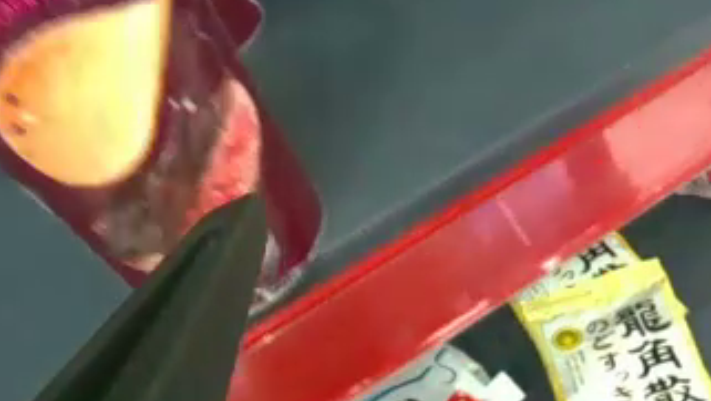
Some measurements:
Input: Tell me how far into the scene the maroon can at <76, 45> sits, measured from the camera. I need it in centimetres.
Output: 17 cm
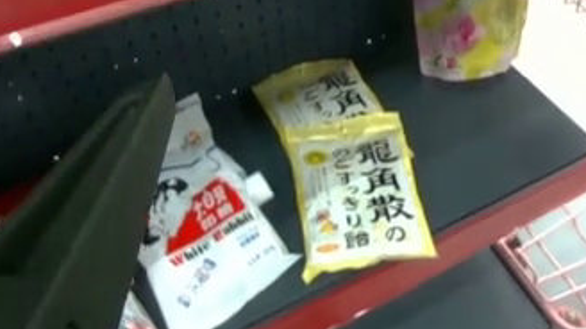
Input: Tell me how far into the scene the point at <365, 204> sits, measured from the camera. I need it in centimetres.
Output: 59 cm
